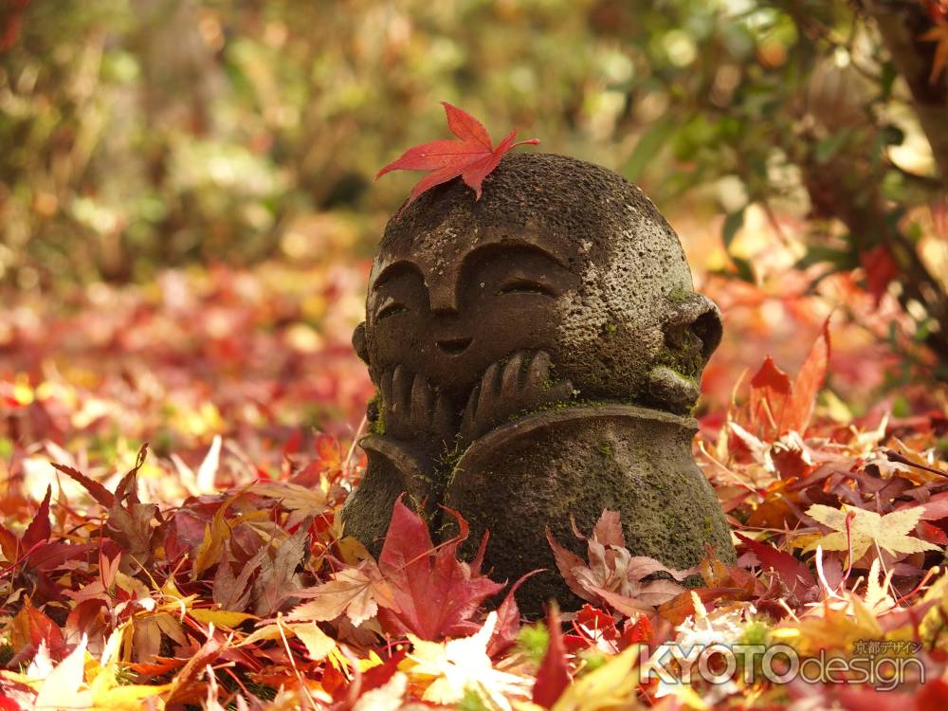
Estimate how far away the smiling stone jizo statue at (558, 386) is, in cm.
99.8
